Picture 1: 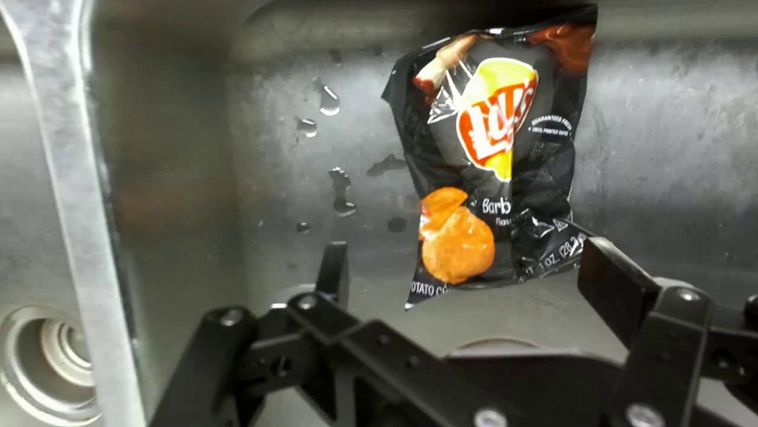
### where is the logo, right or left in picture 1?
right

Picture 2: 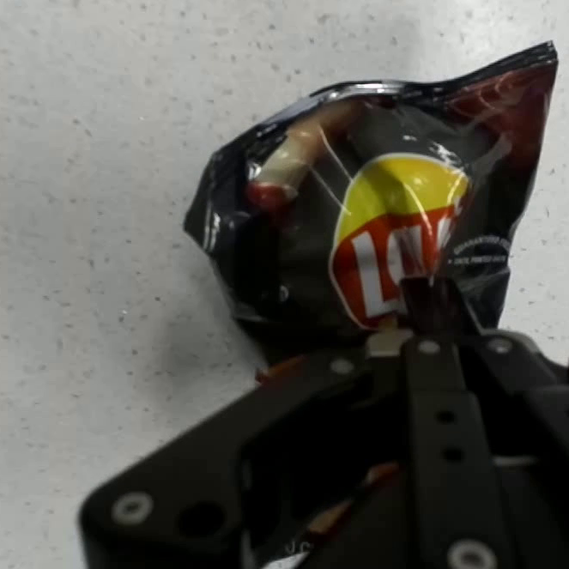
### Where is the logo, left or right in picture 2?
right

